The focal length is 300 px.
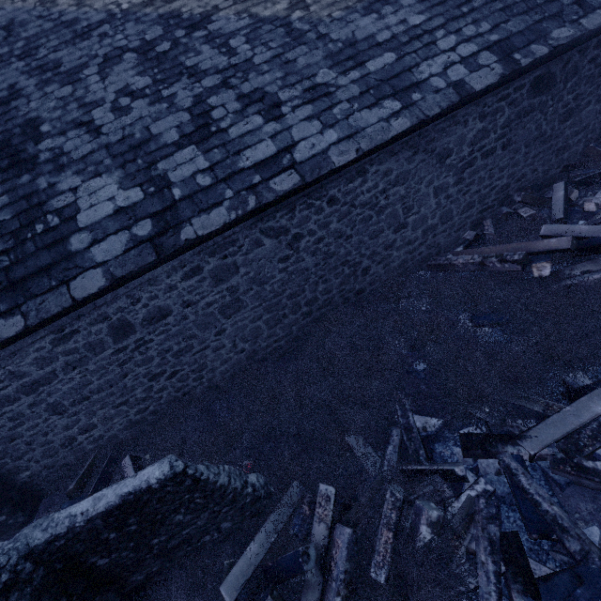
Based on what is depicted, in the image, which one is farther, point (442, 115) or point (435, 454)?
point (442, 115)

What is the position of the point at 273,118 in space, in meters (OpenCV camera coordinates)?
(-0.42, -2.86, 4.73)

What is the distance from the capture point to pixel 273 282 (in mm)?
5172

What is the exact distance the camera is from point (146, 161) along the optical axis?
4.56 metres

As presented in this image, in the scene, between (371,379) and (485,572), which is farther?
(371,379)

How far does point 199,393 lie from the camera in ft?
18.4

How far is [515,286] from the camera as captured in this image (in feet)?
15.9

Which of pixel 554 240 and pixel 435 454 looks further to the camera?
pixel 554 240

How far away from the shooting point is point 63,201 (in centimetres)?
440

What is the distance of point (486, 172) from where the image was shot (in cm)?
583

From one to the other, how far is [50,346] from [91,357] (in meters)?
0.53

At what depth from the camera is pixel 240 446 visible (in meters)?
4.31

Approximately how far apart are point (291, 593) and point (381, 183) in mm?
5525

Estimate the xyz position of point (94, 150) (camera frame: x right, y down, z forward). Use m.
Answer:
(-3.17, -2.30, 4.62)

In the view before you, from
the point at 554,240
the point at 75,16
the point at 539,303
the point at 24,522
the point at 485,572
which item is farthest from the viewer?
the point at 75,16

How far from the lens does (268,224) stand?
4.71 meters

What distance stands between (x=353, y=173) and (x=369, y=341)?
2.81m

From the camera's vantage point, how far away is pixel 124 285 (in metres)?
4.36

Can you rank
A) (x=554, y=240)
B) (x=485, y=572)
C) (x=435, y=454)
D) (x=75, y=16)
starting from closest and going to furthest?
1. (x=485, y=572)
2. (x=435, y=454)
3. (x=554, y=240)
4. (x=75, y=16)

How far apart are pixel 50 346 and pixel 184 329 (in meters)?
1.81

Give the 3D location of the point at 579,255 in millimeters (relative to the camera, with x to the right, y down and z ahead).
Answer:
(4474, -714, 4812)

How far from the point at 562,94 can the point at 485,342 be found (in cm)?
534

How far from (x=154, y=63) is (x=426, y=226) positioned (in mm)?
5600
